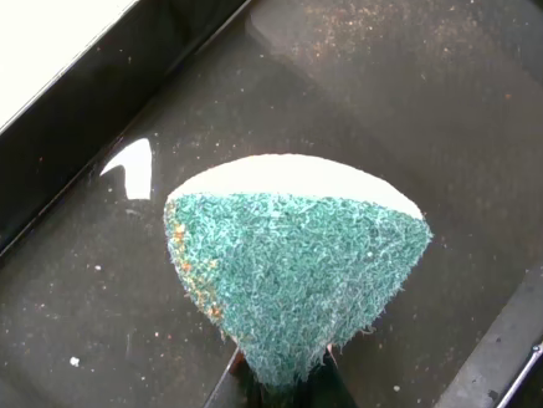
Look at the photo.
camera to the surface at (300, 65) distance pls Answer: 6 inches.
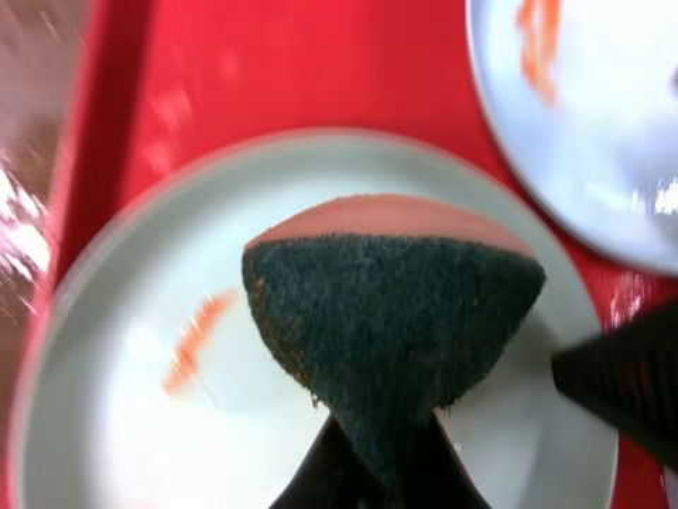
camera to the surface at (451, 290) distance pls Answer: 3 inches.
